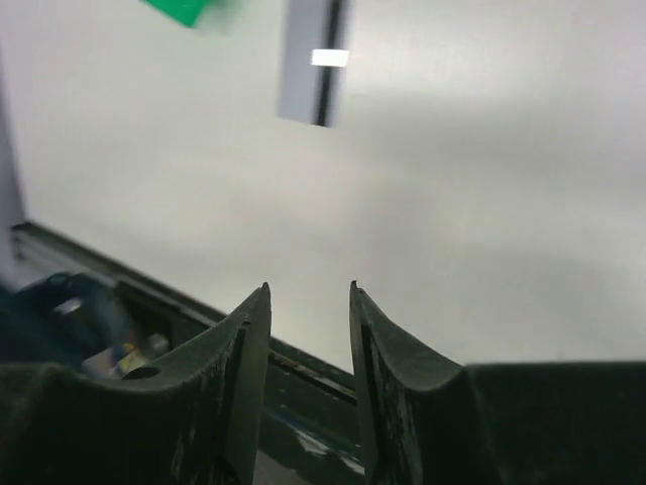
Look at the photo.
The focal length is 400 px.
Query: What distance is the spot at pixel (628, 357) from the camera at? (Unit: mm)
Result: 233
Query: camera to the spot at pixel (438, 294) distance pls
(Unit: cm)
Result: 28.6
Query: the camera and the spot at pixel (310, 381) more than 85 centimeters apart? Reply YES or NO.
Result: NO.
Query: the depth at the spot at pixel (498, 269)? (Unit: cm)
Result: 25.9
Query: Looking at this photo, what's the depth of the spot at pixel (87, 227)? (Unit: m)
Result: 0.515
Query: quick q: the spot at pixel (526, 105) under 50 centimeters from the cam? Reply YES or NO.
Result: YES.
